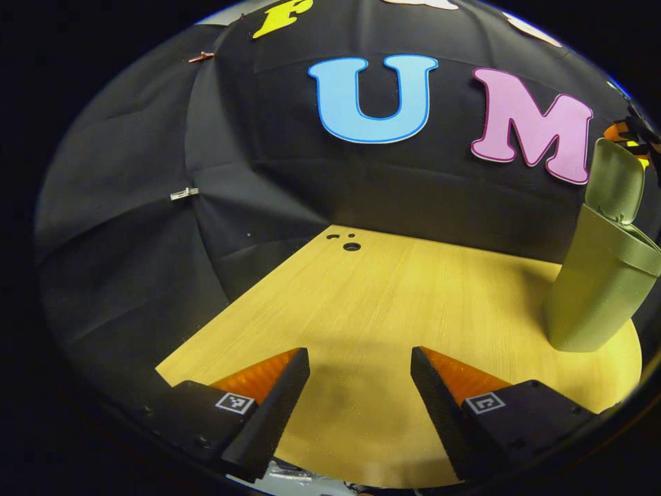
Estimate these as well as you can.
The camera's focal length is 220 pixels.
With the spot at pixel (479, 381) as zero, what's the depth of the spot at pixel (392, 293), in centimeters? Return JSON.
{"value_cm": 37.7}

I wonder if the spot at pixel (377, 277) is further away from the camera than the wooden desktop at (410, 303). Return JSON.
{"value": true}

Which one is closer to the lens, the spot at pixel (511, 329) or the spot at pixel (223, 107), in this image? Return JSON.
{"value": "spot at pixel (511, 329)"}

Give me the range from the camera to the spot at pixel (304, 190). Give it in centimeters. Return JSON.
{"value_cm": 71.2}

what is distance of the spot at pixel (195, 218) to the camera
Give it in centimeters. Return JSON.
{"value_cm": 65.3}

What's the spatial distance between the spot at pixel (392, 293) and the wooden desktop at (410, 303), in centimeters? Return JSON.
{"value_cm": 4.8}

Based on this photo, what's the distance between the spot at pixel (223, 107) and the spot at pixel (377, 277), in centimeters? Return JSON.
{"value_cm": 80.7}

